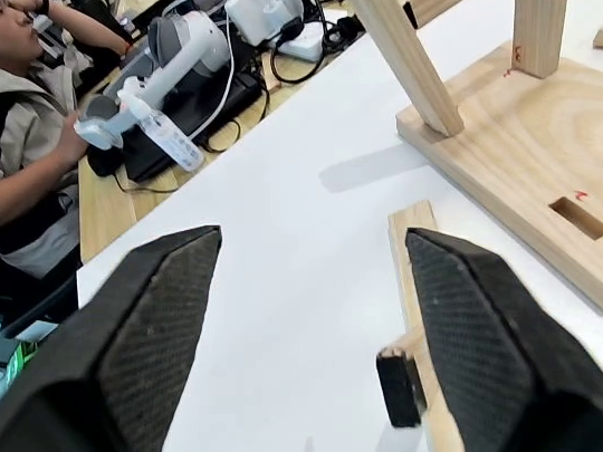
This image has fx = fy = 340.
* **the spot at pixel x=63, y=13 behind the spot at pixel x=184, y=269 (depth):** 872mm
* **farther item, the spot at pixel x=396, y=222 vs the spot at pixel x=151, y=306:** the spot at pixel x=396, y=222
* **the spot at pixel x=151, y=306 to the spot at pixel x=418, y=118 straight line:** 318mm
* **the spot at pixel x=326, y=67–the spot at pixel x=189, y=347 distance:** 496mm
